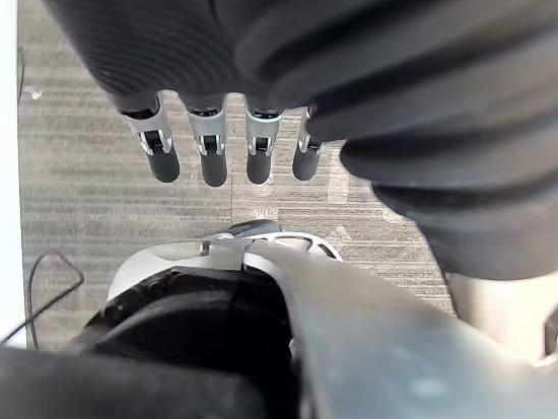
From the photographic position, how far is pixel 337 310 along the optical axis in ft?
0.213

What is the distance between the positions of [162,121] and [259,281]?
7.9 cm

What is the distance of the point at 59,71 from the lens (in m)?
0.587

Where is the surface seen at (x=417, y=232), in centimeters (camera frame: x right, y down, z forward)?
(30.7, 5.2, 68.2)

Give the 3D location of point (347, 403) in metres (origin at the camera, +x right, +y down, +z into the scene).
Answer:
(0.011, 0.031, 0.049)

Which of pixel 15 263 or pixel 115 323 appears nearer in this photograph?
pixel 115 323

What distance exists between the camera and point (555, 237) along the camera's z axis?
0.061 m

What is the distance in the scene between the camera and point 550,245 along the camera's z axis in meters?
0.063

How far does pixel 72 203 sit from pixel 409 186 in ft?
2.274

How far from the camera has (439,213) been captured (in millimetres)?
62

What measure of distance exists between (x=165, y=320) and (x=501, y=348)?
2.91 inches

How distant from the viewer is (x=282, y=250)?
9.7cm

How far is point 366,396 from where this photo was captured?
51 mm

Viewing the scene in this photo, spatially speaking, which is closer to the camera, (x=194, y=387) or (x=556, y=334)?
(x=194, y=387)

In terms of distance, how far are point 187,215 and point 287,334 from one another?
22.77 inches

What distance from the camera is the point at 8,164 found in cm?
57.2

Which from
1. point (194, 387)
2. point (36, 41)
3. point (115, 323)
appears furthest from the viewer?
point (36, 41)

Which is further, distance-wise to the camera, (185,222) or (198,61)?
(185,222)

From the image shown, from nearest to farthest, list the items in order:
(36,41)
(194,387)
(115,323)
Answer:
(194,387), (115,323), (36,41)

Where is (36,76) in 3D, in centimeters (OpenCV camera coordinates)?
(-46.8, -25.6, 58.5)

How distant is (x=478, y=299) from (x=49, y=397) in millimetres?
87

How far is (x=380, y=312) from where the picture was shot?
6.7 cm

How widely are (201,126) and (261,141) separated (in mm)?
32
